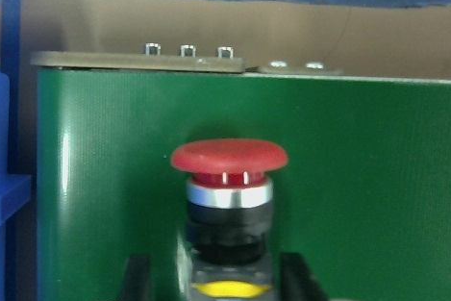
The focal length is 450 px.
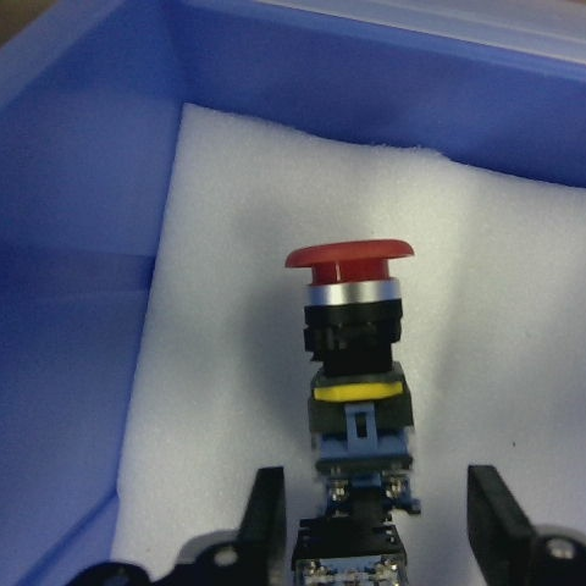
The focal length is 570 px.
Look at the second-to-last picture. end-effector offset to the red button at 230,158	0.2 inches right, 1.8 inches up, 0.3 inches back
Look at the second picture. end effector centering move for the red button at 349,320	0.3 inches left, 2.0 inches up
